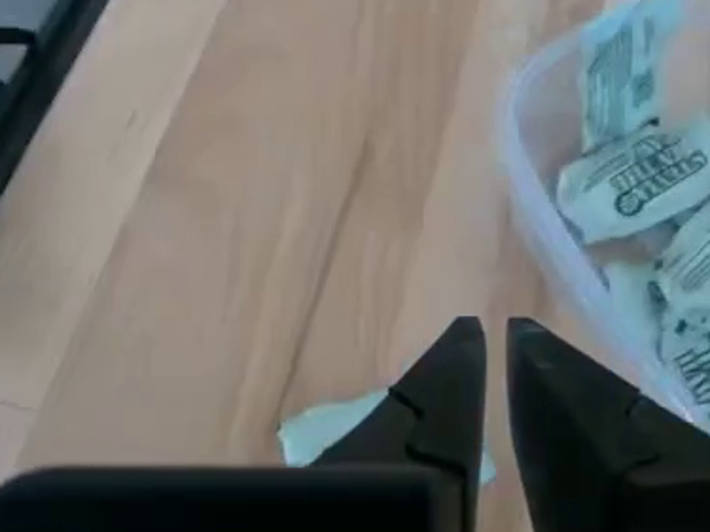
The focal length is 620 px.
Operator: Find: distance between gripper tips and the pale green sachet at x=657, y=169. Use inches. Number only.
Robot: 4.4
